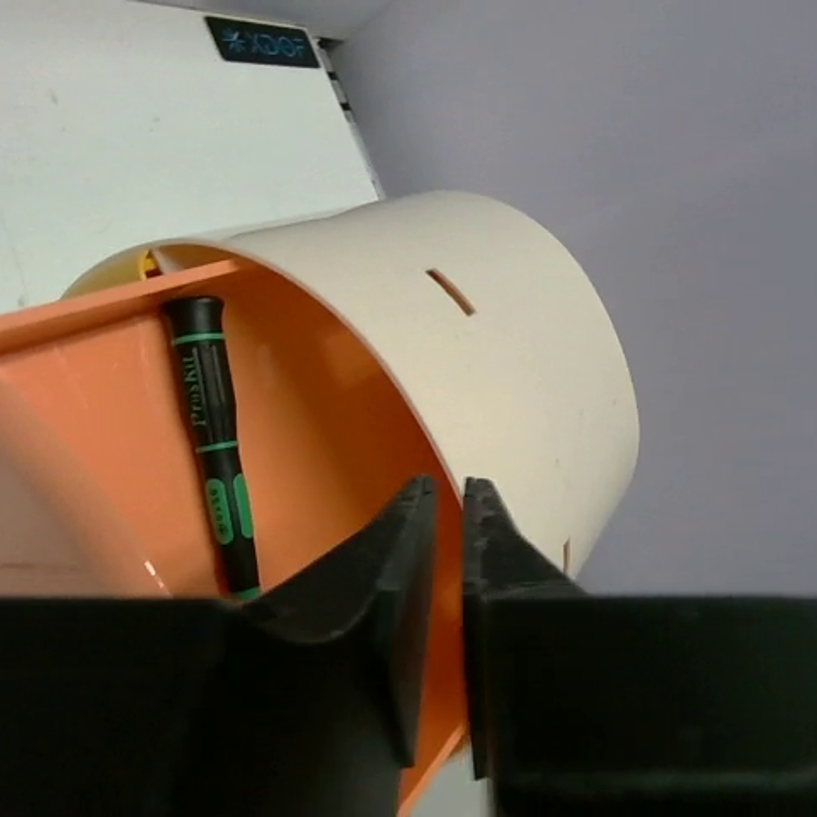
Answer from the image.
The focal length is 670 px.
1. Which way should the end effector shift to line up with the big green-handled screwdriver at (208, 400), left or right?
left
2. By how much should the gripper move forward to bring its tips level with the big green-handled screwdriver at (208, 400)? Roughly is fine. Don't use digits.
two inches
